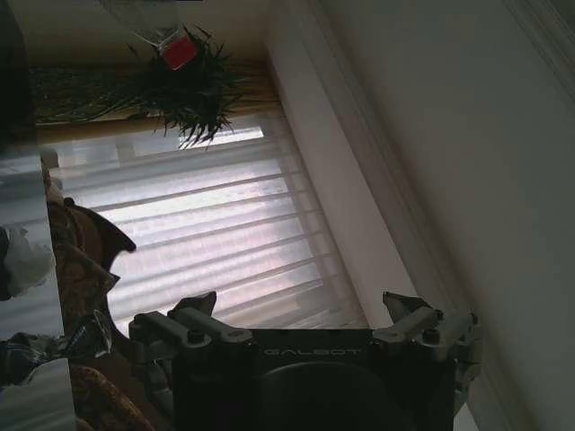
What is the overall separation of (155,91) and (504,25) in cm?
178.4

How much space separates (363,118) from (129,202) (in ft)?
5.701

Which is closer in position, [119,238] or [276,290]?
[119,238]

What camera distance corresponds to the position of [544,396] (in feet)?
5.201

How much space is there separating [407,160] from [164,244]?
67.81 inches

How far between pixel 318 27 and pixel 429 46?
97.8 centimetres

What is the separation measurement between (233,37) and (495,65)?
6.968ft

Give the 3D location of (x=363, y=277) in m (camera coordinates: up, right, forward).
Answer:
(-0.405, 0.541, 2.398)

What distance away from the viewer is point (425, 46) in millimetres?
1779

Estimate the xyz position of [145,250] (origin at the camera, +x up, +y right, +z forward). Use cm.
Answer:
(-23.2, -97.2, 244.7)

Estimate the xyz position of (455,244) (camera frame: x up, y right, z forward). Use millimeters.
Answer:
(-145, 923, 1881)

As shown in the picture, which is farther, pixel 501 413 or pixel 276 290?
pixel 276 290

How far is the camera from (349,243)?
2486 mm

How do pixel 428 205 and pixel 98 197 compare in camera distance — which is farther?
pixel 98 197

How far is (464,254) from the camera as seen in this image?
6.049 ft

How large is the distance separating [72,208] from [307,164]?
1.694m

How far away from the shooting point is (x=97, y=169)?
2.577 metres

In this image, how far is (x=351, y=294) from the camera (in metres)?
2.739

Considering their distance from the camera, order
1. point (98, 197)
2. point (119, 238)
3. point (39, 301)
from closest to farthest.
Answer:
point (39, 301)
point (119, 238)
point (98, 197)

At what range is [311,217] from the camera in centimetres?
289.8

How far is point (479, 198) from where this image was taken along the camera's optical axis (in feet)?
5.548

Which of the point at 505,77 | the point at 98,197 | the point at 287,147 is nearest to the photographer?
the point at 505,77

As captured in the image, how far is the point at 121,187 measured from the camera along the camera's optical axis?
257.4 cm
